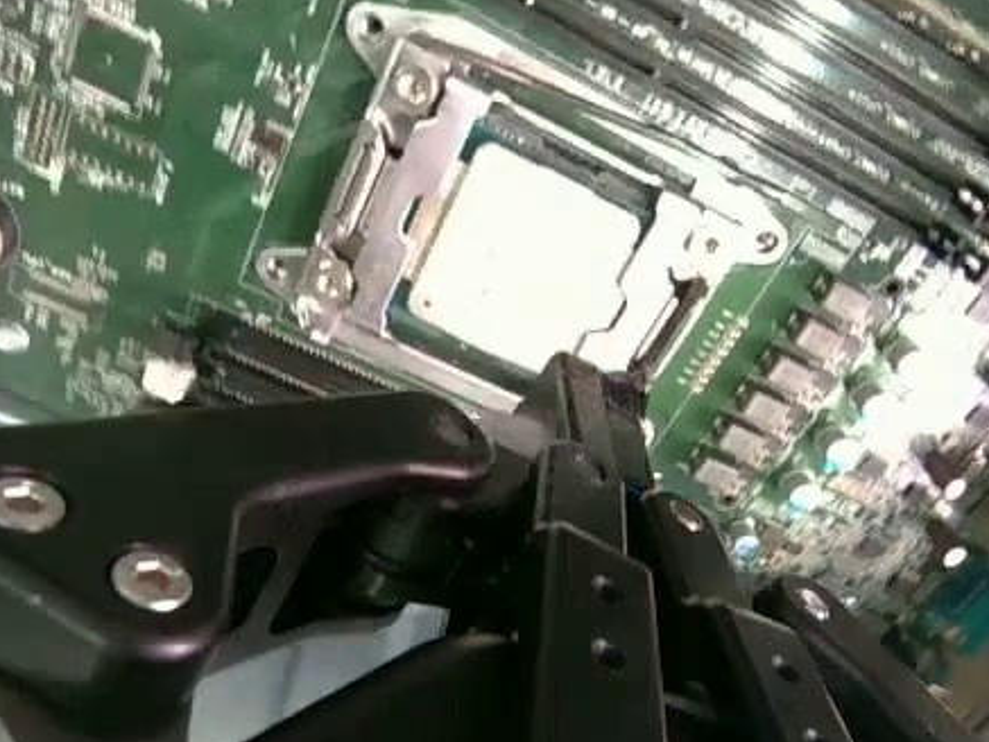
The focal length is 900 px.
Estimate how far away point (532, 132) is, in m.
0.184
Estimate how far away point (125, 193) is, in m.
0.195
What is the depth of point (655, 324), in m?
0.203
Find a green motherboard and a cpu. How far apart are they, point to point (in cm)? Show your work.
Green motherboard: at (64, 125), depth ≈ 18.8 cm
Cpu: at (519, 261), depth ≈ 19.3 cm
Difference across the image ≈ 10.0 cm
Depth difference = 19.3 − 18.8 = 0.5 cm
Straight-line distance = √(difference across the image² + depth difference²) = √(10.0² + 0.5²) = 10.0 cm
